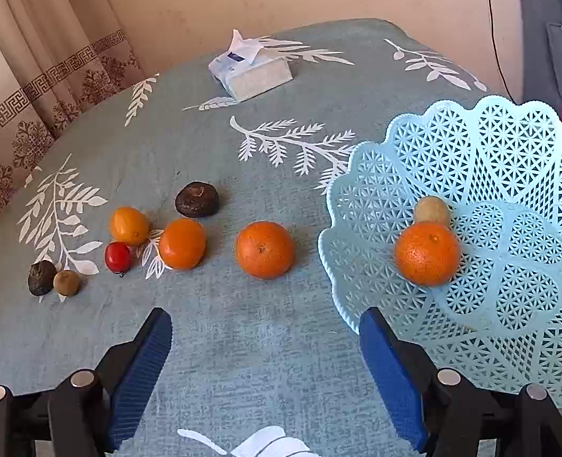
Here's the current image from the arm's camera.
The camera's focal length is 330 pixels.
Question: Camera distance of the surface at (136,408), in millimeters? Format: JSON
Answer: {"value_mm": 75}

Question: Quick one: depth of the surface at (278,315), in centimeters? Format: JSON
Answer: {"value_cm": 20.2}

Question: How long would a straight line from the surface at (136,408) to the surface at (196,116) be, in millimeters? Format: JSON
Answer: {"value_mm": 437}

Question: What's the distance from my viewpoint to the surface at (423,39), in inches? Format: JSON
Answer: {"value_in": 43.2}

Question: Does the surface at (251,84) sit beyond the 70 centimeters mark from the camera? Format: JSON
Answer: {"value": false}

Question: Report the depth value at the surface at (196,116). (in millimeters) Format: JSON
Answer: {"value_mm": 446}

